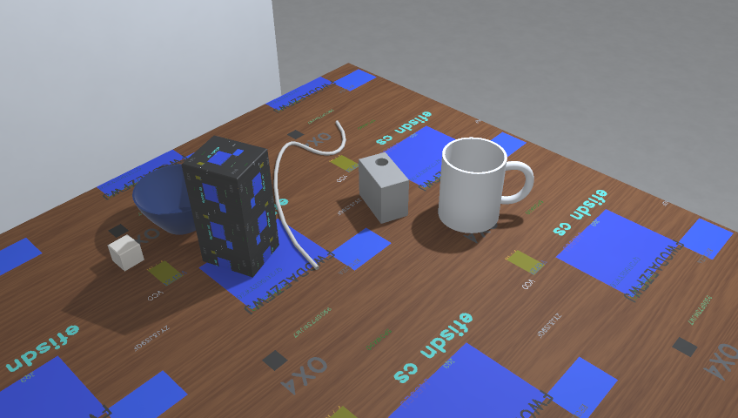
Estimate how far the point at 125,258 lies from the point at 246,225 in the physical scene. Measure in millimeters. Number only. 155
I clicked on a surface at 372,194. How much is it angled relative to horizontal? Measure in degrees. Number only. 90
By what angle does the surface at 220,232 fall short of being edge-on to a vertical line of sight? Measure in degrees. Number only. 0
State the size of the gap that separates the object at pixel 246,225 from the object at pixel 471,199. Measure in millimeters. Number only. 199
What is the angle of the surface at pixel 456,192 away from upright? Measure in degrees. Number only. 0
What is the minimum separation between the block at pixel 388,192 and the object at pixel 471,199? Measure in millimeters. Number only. 38
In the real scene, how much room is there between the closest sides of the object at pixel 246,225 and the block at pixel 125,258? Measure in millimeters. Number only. 68
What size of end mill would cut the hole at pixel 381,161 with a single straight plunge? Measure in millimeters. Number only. 16
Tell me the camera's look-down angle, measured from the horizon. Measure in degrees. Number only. 39
